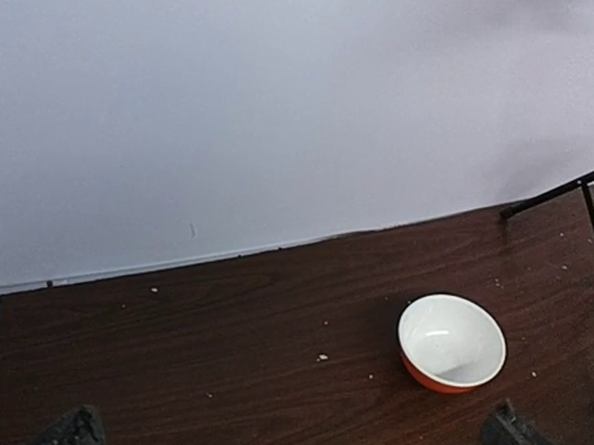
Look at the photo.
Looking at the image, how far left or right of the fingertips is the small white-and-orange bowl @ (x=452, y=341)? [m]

right 0.177 m

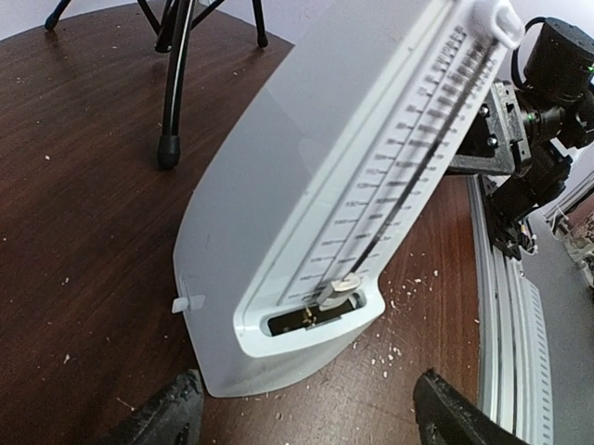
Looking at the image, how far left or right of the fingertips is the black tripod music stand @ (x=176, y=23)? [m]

left 0.104 m

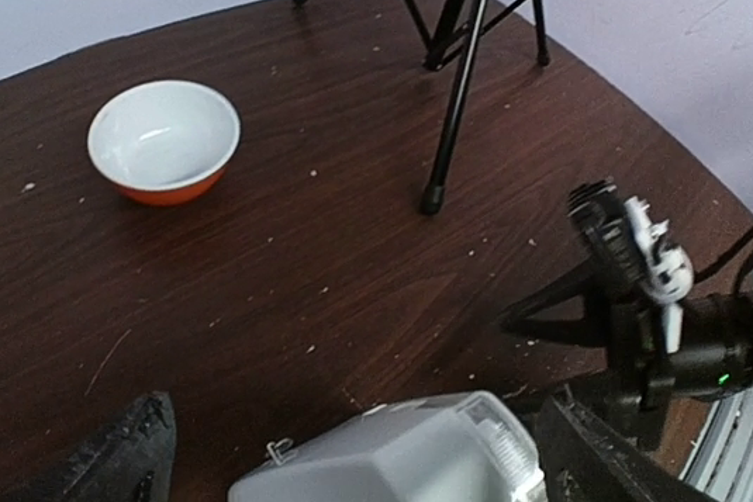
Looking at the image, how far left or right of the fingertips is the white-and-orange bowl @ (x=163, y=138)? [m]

left 0.163 m

